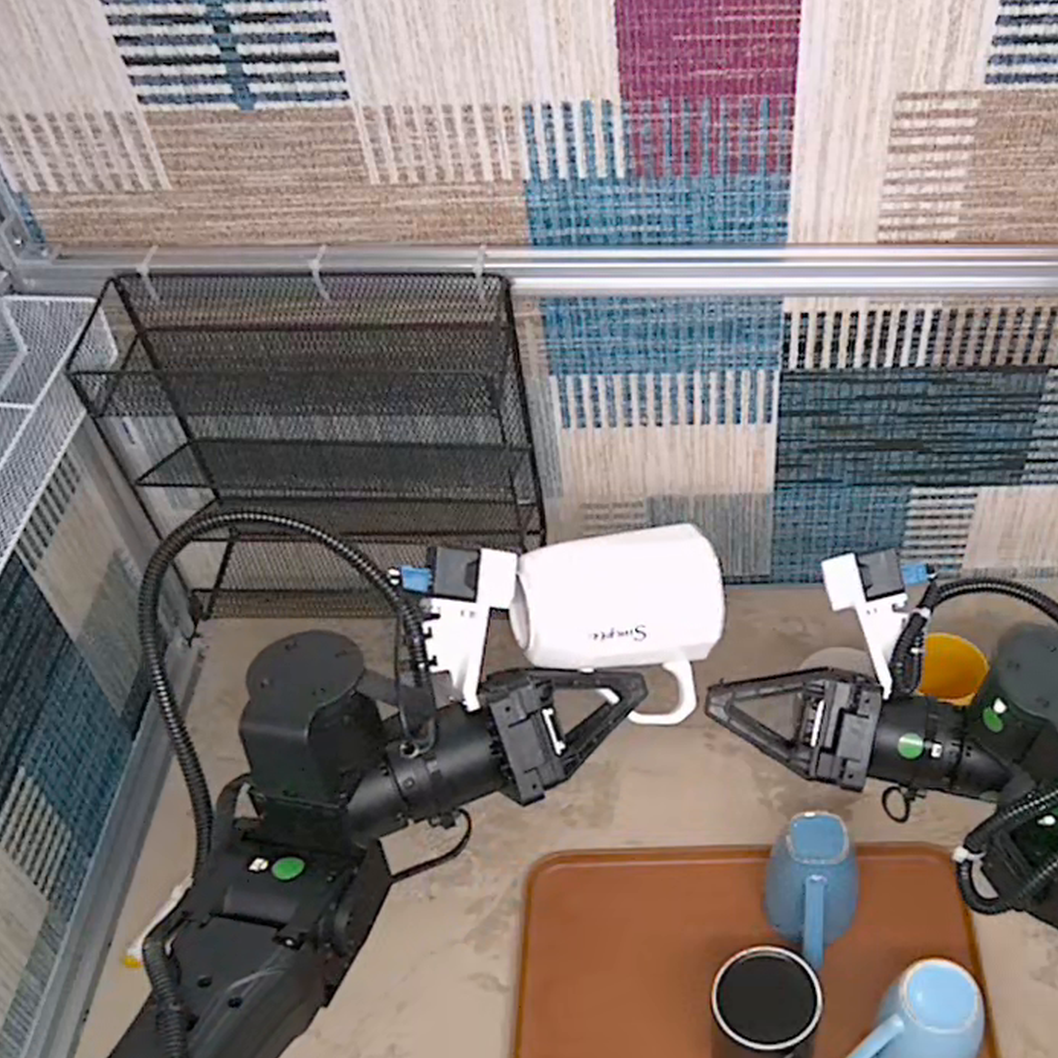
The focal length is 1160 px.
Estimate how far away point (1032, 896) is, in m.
0.669
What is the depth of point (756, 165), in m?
0.918
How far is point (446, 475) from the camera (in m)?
1.158
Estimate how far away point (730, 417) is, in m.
1.116
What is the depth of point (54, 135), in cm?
88.4
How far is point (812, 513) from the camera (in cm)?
121.0
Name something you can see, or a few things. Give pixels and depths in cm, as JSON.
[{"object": "blue patterned mug", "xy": [814, 887], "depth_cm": 91.1}, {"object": "black mesh shelf rack", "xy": [197, 385], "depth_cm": 106.7}]
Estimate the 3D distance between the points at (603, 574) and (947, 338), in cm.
54.0
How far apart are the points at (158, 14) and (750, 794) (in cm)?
75.9
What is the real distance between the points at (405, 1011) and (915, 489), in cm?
70.4
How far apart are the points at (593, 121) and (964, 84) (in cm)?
28.1
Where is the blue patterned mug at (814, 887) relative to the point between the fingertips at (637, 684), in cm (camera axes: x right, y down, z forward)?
12.9, 15.6, 21.0
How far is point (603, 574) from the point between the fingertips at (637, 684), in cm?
7.1
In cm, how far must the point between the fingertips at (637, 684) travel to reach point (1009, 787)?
22.7
